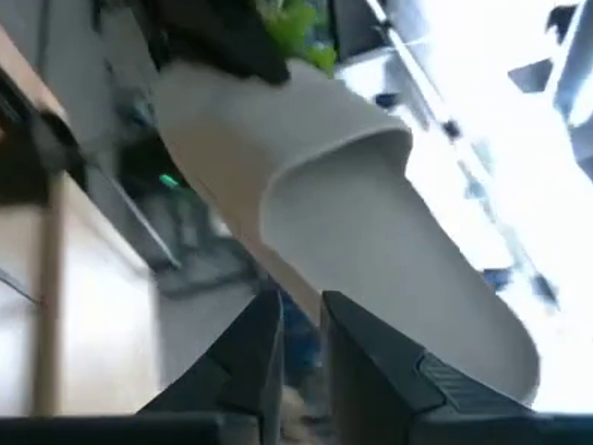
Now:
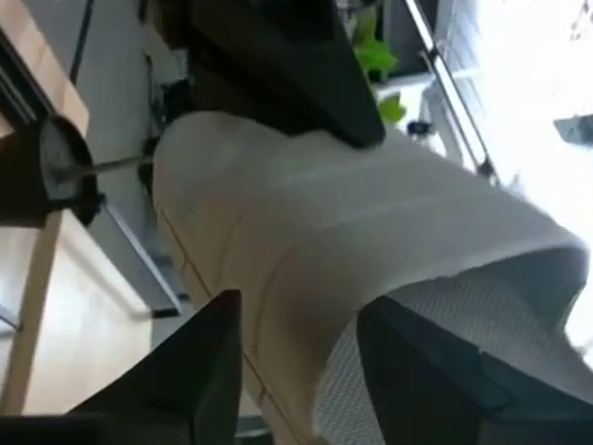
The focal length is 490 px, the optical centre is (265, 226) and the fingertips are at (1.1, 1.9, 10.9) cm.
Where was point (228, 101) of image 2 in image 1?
[196, 57]
